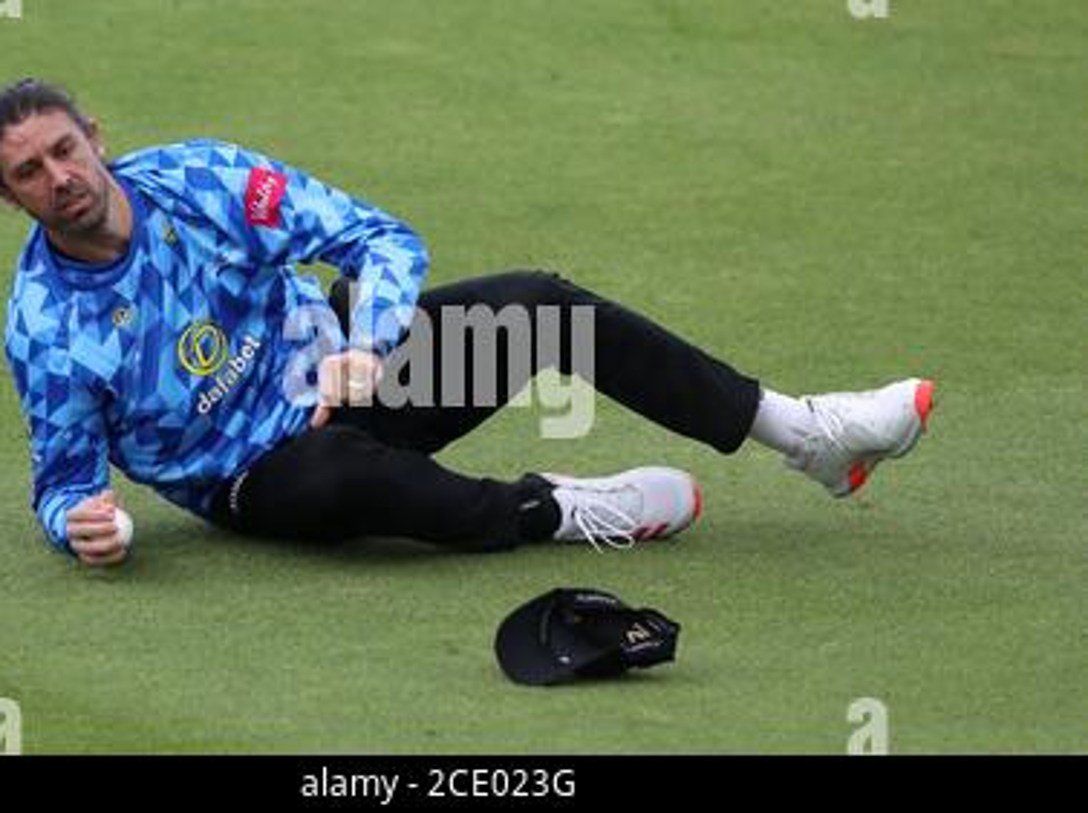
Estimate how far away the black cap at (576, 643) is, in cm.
1150.8
